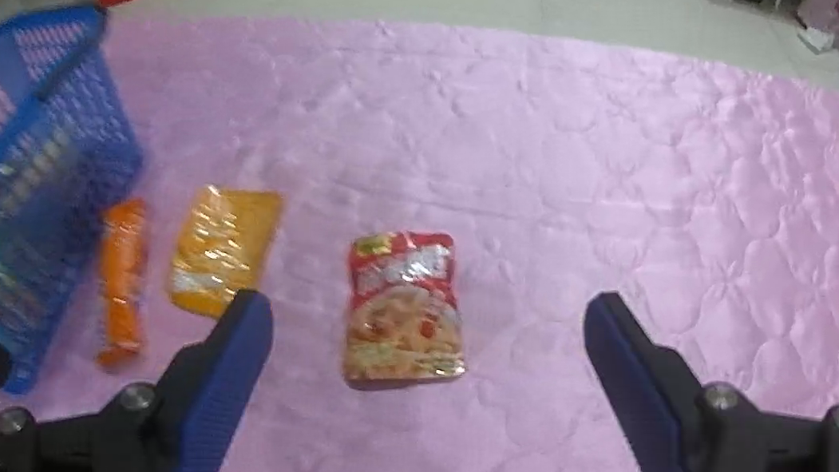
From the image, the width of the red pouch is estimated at 2.3 inches.
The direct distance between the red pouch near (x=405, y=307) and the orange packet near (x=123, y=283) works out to 6.6 inches.
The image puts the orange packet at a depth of 9.5 inches.
